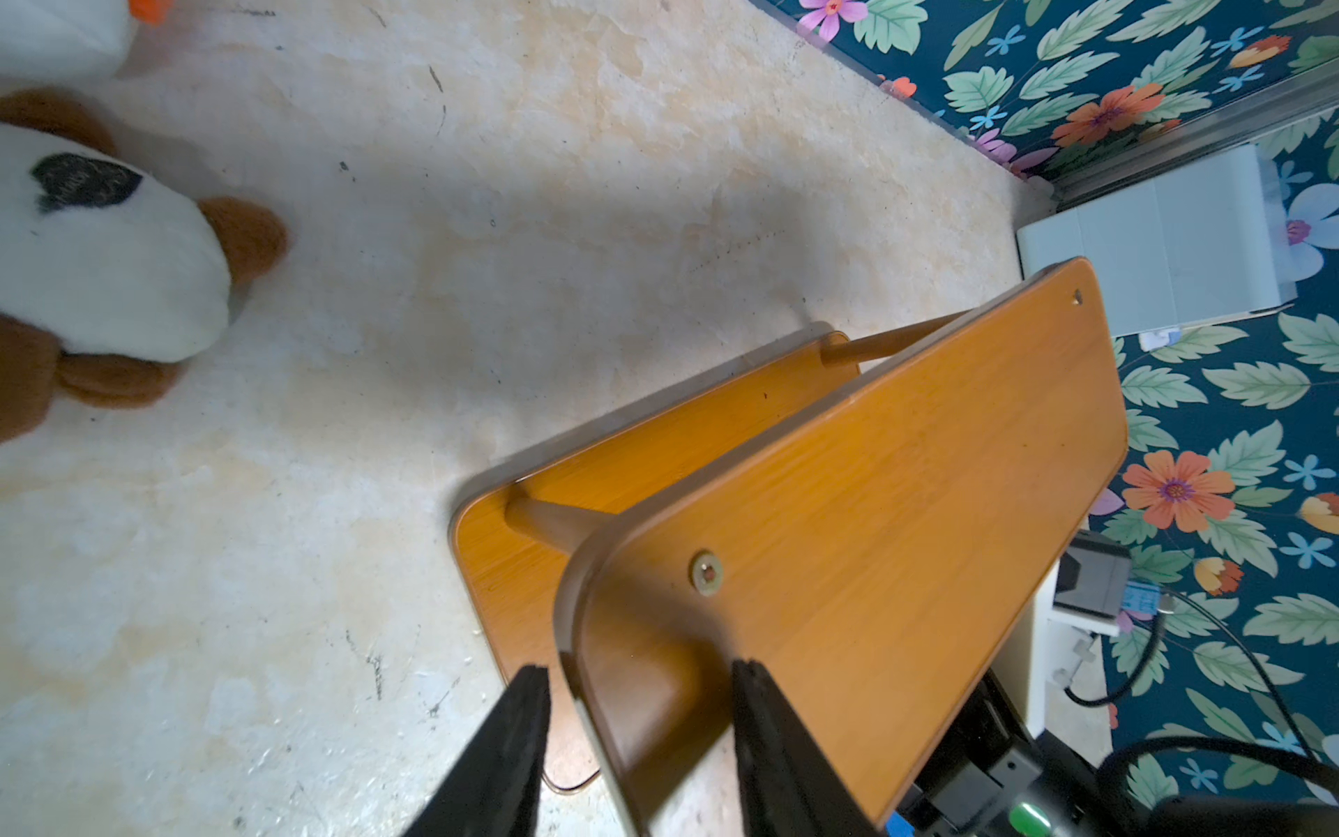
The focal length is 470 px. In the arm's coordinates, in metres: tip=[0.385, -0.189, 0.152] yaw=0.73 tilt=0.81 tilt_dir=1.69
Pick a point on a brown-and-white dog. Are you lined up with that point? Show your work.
Brown-and-white dog: pixel (109, 267)
Going straight down, the gripper lands at: (648, 685)
Offset right in the picture ≈ -0.121 m
Offset up in the picture ≈ 0.097 m
Picture right, in the arm's axes = (cos(yaw), sin(yaw)) = (cos(0.73), sin(0.73)) = (0.745, 0.667)
Picture up, in the arm's axes = (-sin(yaw), cos(yaw)) = (-0.667, 0.745)
Move = offset right × picture right + offset up × picture up = -0.121 × (0.745, 0.667) + 0.097 × (-0.667, 0.745) = (-0.155, -0.008) m
New position = tip + move = (0.385, -0.189) + (-0.155, -0.008) = (0.230, -0.197) m
Length of the move = √((-0.155)² + (-0.008)²) = 0.155 m
Lined up (within 0.02 m)? 0.155 ≥ 0.02, so no
